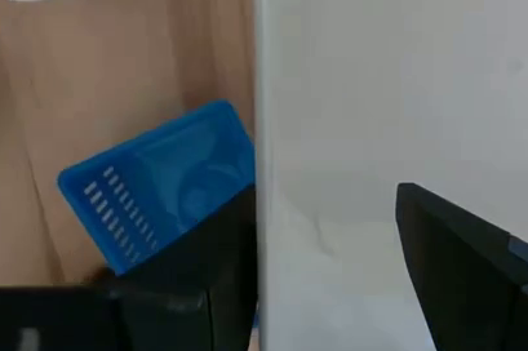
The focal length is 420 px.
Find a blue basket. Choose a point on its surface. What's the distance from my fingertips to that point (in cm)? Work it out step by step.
Where the fingertips would meet: pixel (340, 199), depth ≈ 10.9 cm
Blue basket: pixel (147, 189), depth ≈ 29.8 cm
Forward = object depth - fingertip depth = 29.8 - 10.9 = 18.9 cm
Right of the fingertips ≈ -11.8 cm
Down from the fingertips ≈ 2.5 cm
Total distance = sqrt(forward^2 + right^2 + down^2) = sqrt(18.9^2 + (-11.8)^2 + 2.5^2) = 22.4 cm
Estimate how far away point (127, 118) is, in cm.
29.6
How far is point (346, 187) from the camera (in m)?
0.177
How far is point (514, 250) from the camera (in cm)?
7.0
